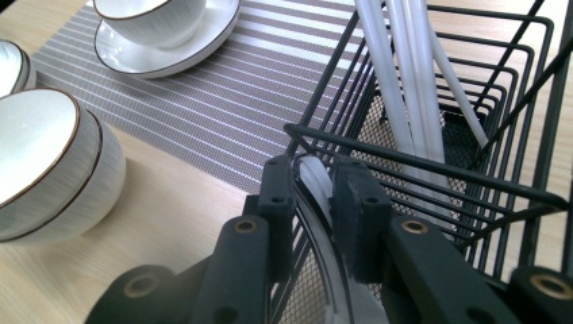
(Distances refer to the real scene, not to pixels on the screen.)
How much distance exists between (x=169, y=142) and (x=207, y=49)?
0.336ft

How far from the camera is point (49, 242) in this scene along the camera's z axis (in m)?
0.21

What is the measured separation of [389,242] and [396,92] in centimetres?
9.3

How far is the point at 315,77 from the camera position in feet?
0.96

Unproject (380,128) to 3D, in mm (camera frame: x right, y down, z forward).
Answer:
(81, -28, 252)

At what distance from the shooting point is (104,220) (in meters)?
0.26

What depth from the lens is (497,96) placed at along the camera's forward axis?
0.24 metres

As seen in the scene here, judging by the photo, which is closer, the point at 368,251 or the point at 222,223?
the point at 368,251

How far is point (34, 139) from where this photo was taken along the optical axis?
0.766ft

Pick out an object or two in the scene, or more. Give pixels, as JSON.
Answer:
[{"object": "white utensil", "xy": [318, 182]}]

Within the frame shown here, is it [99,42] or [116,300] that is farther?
[99,42]

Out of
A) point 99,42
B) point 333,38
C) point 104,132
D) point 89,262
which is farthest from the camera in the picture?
point 99,42

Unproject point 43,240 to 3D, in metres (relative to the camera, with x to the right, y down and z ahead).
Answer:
(-0.172, 0.057, 0.208)

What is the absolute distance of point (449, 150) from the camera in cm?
23.1

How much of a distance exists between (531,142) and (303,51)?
0.22 meters

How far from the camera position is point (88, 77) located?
36.3 centimetres

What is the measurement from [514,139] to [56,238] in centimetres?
35.2

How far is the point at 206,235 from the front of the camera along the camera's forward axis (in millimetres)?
239
